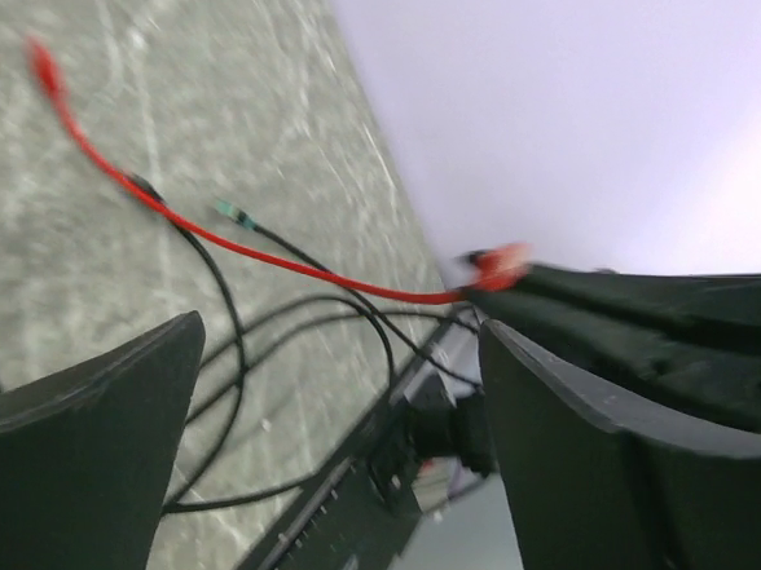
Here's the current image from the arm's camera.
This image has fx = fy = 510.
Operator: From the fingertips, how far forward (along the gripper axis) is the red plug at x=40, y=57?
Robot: The along-axis distance from the fingertips to the red plug at x=40, y=57 works out to 10.7 in.
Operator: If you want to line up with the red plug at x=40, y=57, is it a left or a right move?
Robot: The lateral correction needed for the red plug at x=40, y=57 is to the left.
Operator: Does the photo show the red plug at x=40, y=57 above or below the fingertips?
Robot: In the photo, the red plug at x=40, y=57 is above the fingertips.
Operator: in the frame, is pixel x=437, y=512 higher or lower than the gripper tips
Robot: Pixel x=437, y=512 is lower in the frame.
